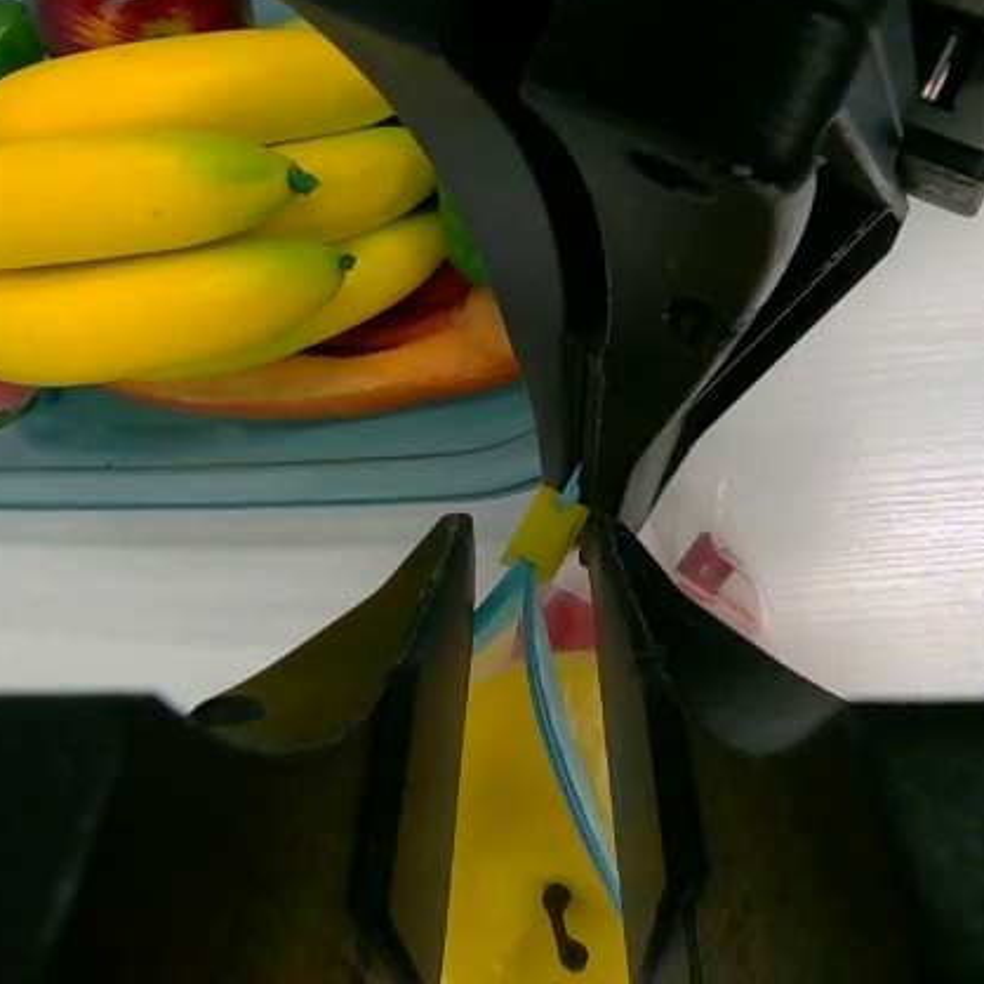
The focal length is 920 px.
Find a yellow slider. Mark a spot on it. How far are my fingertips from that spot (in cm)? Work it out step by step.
Where the fingertips would meet: pixel (540, 546), depth ≈ 14.9 cm
Yellow slider: pixel (544, 533), depth ≈ 14.9 cm
Ahead = object depth - fingertip depth = 14.9 - 14.9 = 0.0 cm
Right of the fingertips ≈ 0.1 cm
Down from the fingertips ≈ -0.2 cm
Distance = √(ahead² + right² + down²) = √(0.0² + 0.1² + (-0.2)²) = 0.2 cm
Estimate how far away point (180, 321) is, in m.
0.269
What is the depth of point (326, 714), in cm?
7.3
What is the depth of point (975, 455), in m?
0.313
